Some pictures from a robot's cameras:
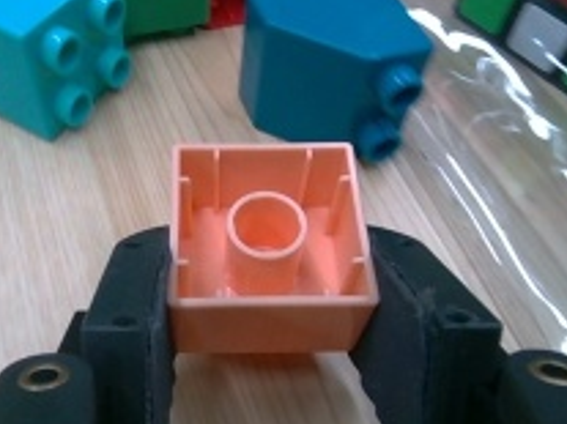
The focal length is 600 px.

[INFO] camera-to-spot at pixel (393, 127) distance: 14 centimeters
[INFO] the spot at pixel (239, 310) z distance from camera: 8 centimeters
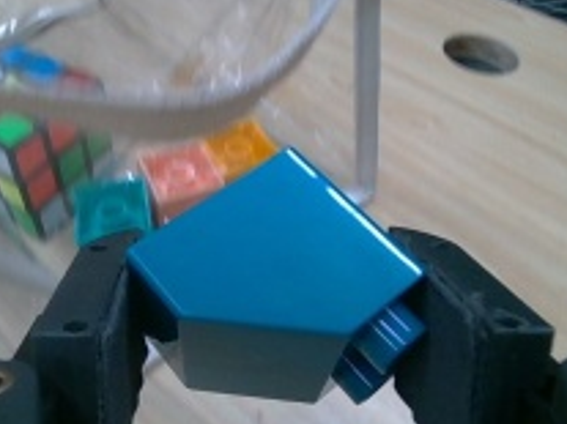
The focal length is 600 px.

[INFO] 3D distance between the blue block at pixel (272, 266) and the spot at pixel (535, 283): 23 centimeters
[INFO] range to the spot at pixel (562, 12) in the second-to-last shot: 16 centimeters
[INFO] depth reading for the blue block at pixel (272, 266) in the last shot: 9 centimeters
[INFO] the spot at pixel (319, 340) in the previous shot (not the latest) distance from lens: 9 centimeters
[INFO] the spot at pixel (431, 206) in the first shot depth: 14 centimeters
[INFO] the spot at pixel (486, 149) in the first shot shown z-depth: 16 centimeters
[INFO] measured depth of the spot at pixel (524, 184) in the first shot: 15 centimeters
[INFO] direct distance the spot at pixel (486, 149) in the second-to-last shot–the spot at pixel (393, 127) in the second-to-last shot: 3 centimeters
